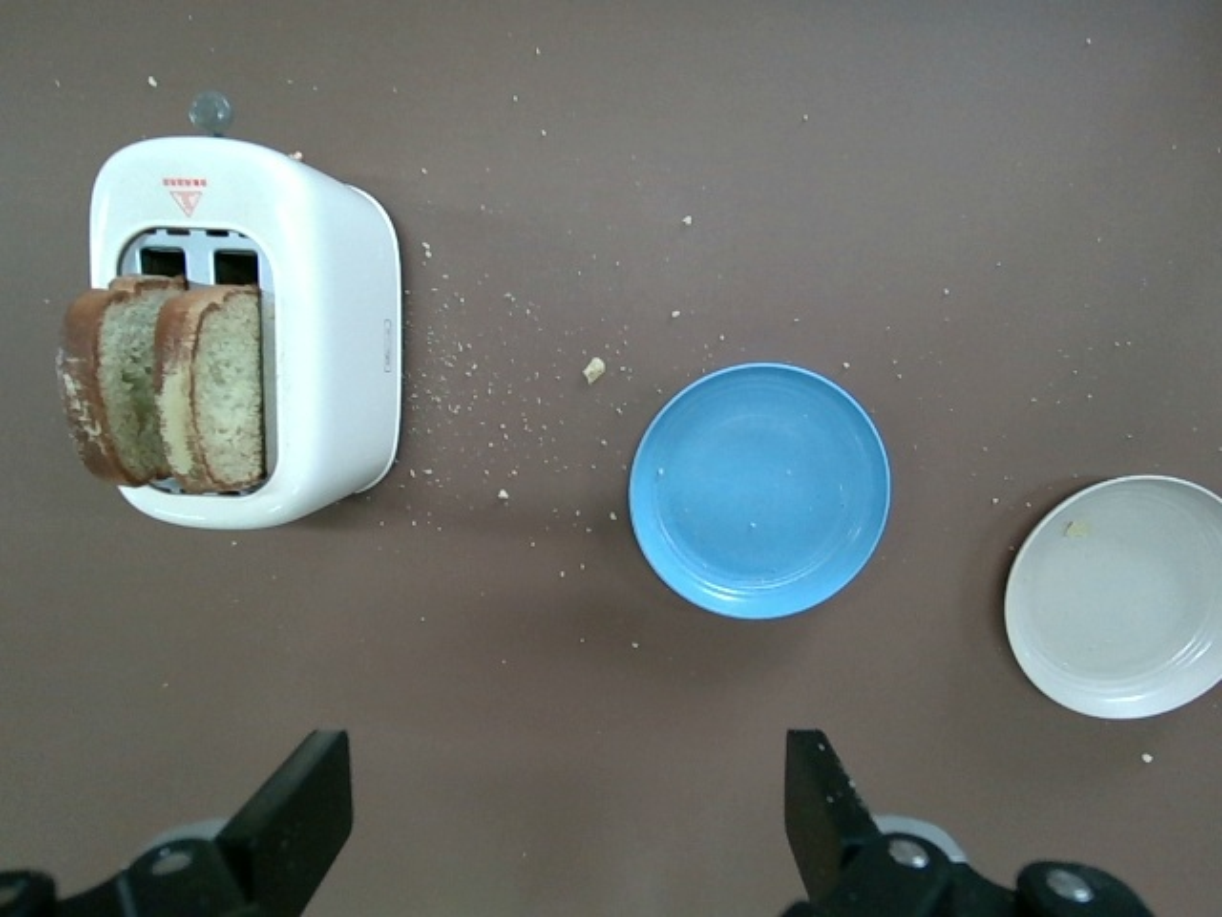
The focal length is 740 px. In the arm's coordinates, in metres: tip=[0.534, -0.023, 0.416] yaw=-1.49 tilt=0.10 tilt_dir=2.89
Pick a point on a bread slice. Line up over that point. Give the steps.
Bread slice: at (210, 342)
Spot straight below the gripper: (622, 444)
Gap right in the picture ≈ -0.198 m
Gap up in the picture ≈ 0.088 m
Picture right, in the arm's axes = (cos(yaw), sin(yaw)) = (cos(-1.49), sin(-1.49)) = (0.081, -0.997)
Picture up, in the arm's axes = (-sin(yaw), cos(yaw)) = (0.997, 0.081)
Move = gap right * picture right + gap up * picture up = -0.198 * (0.081, -0.997) + 0.088 * (0.997, 0.081) = (0.072, 0.205) m
Goal = tip + move = (0.534, -0.023) + (0.072, 0.205) = (0.606, 0.182) m
Length of the move = sqrt(0.072^2 + 0.205^2) = 0.217 m
Lined up to begin with (within 0.02 m)? 0.217 >= 0.02, so no
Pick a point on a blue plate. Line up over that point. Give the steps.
Blue plate: at (760, 476)
Spot straight below the gripper: (622, 444)
Gap right in the picture ≈ 0.107 m
Gap up in the picture ≈ -0.026 m
Picture right, in the arm's axes = (cos(yaw), sin(yaw)) = (cos(-1.49), sin(-1.49)) = (0.081, -0.997)
Picture up, in the arm's axes = (-sin(yaw), cos(yaw)) = (0.997, 0.081)
Move = gap right * picture right + gap up * picture up = 0.107 * (0.081, -0.997) + (-0.026) * (0.997, 0.081) = (-0.017, -0.109) m
Goal = tip + move = (0.534, -0.023) + (-0.017, -0.109) = (0.517, -0.132) m
Length of the move = sqrt((-0.017)^2 + (-0.109)^2) = 0.110 m
Lined up to begin with (within 0.02 m)? 0.110 >= 0.02, so no
